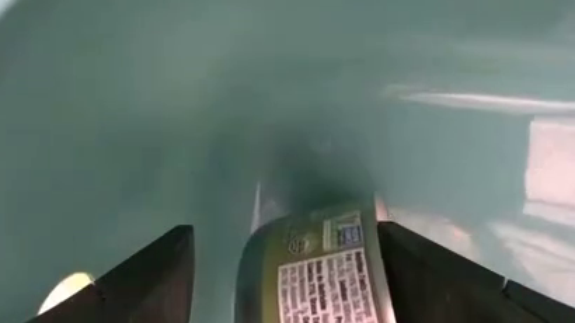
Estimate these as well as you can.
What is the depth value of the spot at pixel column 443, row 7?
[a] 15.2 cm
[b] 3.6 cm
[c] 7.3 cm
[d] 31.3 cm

[a] 15.2 cm

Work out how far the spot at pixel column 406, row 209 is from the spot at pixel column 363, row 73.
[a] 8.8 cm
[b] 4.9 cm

[b] 4.9 cm

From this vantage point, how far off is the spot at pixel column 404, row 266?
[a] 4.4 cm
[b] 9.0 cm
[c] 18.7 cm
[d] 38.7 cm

[b] 9.0 cm

